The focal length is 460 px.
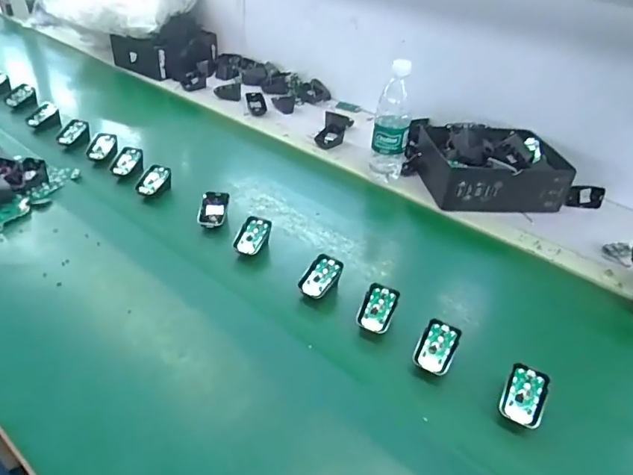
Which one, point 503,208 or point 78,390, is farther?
point 503,208

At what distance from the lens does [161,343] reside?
59.3 cm

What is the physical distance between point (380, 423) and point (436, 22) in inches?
43.76

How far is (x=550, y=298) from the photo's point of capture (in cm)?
71.1

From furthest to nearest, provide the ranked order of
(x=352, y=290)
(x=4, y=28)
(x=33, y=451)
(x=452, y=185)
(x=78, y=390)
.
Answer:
(x=4, y=28) > (x=452, y=185) > (x=352, y=290) > (x=78, y=390) > (x=33, y=451)

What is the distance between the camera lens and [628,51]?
2.435 feet

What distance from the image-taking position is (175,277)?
694 mm

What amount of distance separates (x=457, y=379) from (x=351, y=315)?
0.166 metres

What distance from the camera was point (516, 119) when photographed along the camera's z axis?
1.106m

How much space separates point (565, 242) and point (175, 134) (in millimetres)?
1052

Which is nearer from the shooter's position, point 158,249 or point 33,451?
point 33,451

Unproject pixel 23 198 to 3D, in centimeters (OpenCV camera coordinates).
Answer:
(-50.6, -6.8, 79.5)

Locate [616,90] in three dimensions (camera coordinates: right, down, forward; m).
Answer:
(0.501, -0.245, 0.771)

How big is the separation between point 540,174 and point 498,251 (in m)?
0.177

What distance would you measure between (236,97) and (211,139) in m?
0.133

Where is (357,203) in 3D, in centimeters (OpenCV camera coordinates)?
(8.2, -6.8, 92.5)

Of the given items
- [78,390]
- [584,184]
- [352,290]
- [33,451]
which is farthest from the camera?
[584,184]

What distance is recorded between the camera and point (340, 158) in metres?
0.964

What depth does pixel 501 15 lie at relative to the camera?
106.8 centimetres

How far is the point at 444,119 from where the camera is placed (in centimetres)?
136.4

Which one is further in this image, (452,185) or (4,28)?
(4,28)

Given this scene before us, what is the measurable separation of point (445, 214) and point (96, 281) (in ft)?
1.915

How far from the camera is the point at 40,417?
0.501 metres
